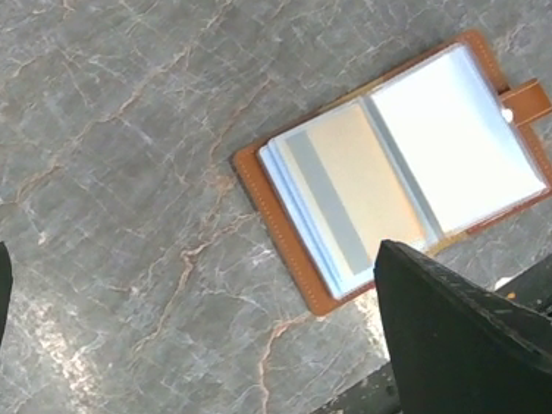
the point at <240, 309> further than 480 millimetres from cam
no
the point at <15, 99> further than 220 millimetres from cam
yes
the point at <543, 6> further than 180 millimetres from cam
yes
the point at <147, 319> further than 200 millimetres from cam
yes
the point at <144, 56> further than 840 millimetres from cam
no
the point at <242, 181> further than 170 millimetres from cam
yes
